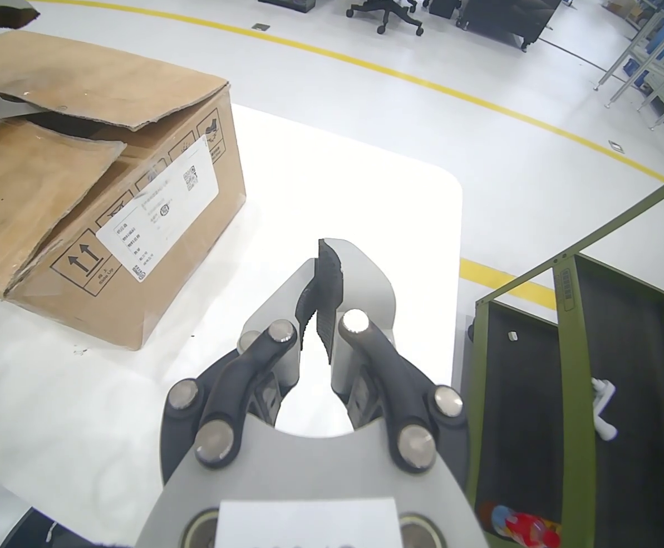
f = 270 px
The white label seen at 159,207 is how far from the camera? Answer in a sentence.
=> The camera is 0.22 metres from the white label seen at 159,207.
distance camera the green crate seen at 574,401
Answer in a sentence.
=> The depth is 0.50 metres.
How much distance lies between the green crate seen at 574,401 and the point at 602,197, point to point? Tell me briefly.
=> About 1.74 metres apart.
Estimate the distance that separates the white label seen at 159,207 and the point at 308,339. Tell me briefly.
=> Roughly 0.20 metres in a straight line.
